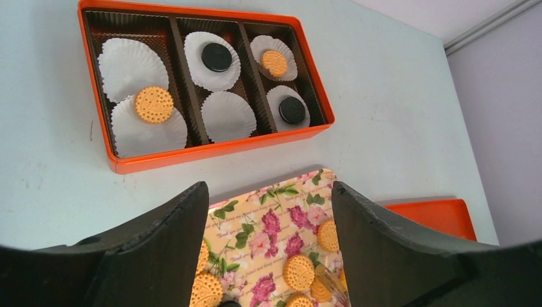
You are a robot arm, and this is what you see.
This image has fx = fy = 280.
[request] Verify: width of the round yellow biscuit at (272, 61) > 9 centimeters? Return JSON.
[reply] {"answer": false}
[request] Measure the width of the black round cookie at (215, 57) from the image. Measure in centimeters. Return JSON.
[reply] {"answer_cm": 4}
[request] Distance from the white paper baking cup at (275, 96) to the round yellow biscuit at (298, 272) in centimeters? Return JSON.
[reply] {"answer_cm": 27}
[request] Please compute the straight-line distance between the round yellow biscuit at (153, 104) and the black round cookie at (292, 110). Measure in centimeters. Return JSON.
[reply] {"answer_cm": 22}
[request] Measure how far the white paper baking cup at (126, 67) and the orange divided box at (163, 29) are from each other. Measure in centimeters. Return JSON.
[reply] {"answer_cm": 8}
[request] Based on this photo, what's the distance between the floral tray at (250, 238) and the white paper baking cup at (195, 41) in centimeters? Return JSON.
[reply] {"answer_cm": 30}
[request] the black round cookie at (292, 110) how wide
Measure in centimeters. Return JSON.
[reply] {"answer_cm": 5}
